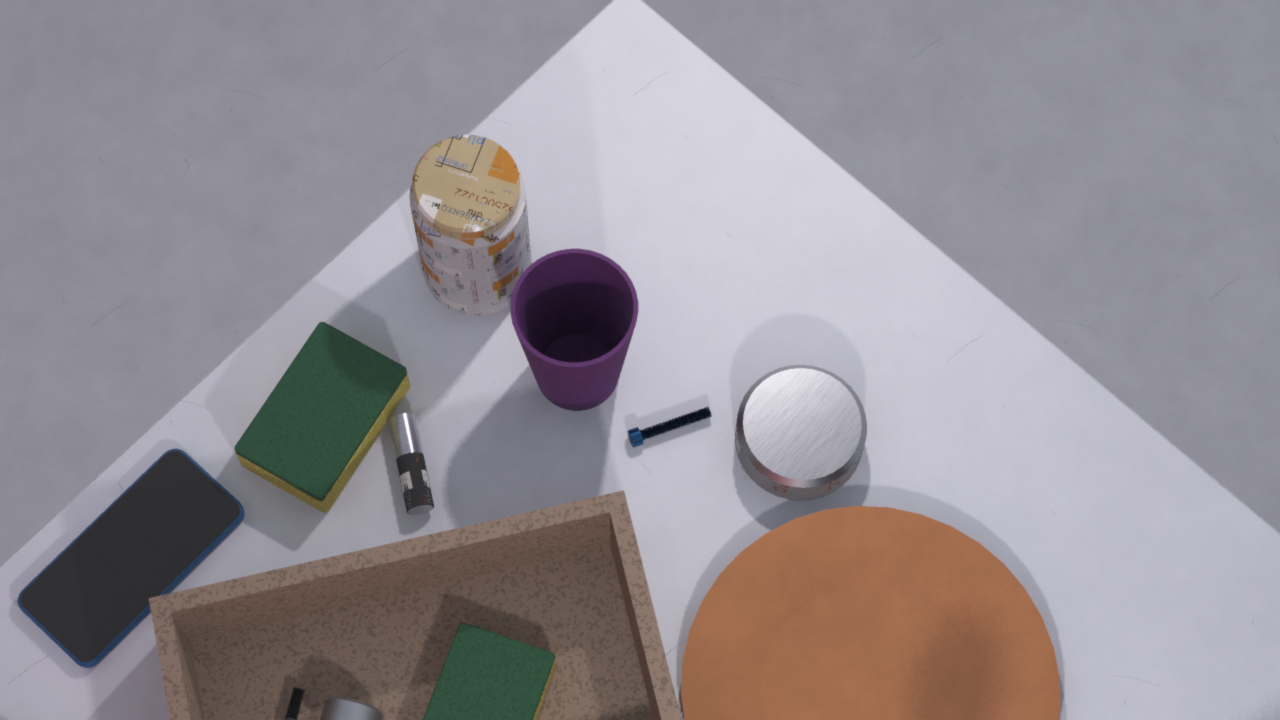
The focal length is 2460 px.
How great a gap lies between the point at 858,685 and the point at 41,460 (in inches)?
39.29

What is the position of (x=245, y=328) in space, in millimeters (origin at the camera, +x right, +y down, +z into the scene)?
(-372, -30, 2327)

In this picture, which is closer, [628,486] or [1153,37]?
[628,486]

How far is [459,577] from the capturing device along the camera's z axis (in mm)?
1587

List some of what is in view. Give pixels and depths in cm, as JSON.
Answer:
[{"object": "can", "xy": [800, 432], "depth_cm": 159.7}, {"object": "jar", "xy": [470, 223], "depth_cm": 153.7}]

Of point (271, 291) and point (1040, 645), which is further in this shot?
point (271, 291)

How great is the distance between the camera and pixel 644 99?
172.3 cm

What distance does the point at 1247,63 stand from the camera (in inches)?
95.89

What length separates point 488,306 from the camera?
164.4 centimetres

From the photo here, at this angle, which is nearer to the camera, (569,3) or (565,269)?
(565,269)

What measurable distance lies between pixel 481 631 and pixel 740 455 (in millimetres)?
206

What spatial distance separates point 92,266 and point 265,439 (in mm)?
815

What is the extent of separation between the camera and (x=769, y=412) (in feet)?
5.256

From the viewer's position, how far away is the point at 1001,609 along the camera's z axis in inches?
62.14

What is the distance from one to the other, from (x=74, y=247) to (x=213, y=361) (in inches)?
7.17

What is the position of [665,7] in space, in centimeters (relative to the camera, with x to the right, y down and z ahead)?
(2.5, -35.1, 245.4)

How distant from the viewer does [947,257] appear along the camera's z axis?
5.514 ft

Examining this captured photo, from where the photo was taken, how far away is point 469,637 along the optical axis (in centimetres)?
155.4
